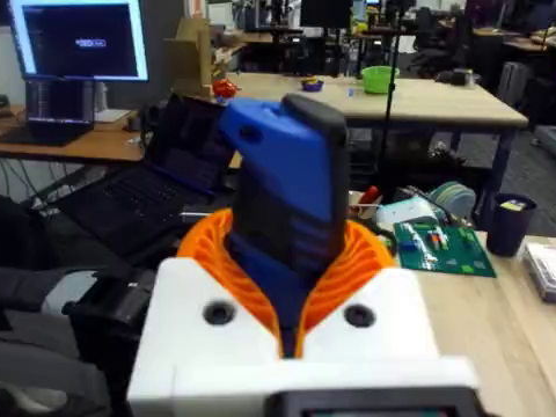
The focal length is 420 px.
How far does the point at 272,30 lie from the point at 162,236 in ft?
11.541

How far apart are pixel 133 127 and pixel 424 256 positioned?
4.644ft

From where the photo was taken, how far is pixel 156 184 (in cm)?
104.3

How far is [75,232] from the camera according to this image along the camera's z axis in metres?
2.545

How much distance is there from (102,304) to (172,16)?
232.1 cm

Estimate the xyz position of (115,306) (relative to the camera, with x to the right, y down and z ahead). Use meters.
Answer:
(-0.139, 0.084, 0.363)

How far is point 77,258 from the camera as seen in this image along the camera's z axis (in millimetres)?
2297

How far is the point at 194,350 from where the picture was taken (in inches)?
4.90

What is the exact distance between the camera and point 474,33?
4808mm

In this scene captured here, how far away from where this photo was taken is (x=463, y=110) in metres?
2.068

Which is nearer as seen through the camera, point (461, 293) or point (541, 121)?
point (461, 293)

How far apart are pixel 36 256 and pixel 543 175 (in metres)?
3.388

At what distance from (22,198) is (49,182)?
0.835 feet

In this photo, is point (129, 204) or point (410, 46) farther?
point (410, 46)

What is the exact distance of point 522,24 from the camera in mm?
4638

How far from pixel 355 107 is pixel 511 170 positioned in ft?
6.069

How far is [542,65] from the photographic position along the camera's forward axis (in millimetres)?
4127

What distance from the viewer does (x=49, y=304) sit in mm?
371

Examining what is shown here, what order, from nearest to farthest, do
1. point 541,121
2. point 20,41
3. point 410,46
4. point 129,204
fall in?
point 129,204 → point 20,41 → point 541,121 → point 410,46

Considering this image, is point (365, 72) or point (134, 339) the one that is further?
point (365, 72)

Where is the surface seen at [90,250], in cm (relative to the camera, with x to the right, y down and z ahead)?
(-104.8, 23.7, 236.8)

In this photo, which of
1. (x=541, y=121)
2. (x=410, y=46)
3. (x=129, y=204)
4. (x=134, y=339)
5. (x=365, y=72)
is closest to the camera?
(x=134, y=339)

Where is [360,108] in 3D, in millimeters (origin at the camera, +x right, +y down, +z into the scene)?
(413, -501, 2111)
